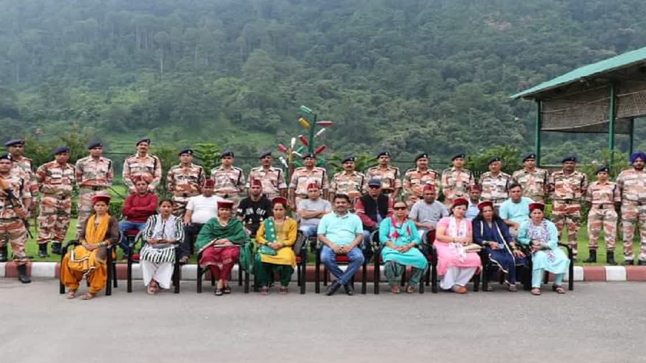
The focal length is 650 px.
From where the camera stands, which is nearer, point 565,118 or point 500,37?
point 565,118

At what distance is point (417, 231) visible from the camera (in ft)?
24.2

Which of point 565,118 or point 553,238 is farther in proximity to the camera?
point 565,118

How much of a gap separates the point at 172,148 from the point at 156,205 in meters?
12.9

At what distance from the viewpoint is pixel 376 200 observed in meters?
8.29

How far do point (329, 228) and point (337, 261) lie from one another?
1.43 ft

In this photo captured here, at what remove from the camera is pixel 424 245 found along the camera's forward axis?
7.38 meters

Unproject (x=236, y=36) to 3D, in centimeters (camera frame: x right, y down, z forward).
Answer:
(-1042, -1748, 7912)

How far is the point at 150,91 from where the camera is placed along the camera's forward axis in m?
56.6

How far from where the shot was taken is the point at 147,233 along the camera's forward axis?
23.7ft

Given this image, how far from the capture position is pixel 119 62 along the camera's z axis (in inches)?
2887

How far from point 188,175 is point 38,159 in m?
11.6

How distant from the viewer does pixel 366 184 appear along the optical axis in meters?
8.98

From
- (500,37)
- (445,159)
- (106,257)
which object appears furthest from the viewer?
(500,37)

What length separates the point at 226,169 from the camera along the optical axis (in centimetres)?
902

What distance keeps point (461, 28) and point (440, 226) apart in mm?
66087

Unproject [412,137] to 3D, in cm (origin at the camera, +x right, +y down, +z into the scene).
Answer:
(567, -281, 4149)

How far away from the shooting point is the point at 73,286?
21.3 feet

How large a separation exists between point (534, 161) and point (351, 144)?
35.5 m

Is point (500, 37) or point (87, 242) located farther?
point (500, 37)

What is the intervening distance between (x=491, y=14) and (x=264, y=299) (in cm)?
7143

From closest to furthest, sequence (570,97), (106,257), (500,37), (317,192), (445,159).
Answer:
(106,257) → (317,192) → (570,97) → (445,159) → (500,37)

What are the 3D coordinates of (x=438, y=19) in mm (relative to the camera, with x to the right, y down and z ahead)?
(12964, -18151, 73352)
